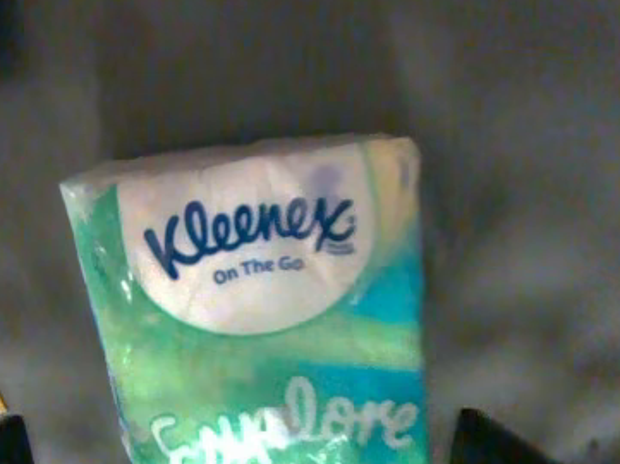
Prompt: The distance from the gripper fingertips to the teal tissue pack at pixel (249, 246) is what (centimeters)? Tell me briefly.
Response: 3.9 centimeters.

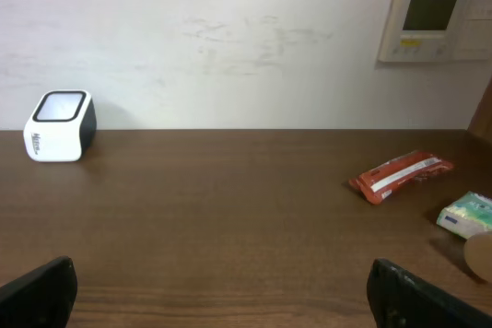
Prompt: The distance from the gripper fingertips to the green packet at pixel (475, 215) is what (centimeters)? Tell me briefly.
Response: 38.3 centimeters.

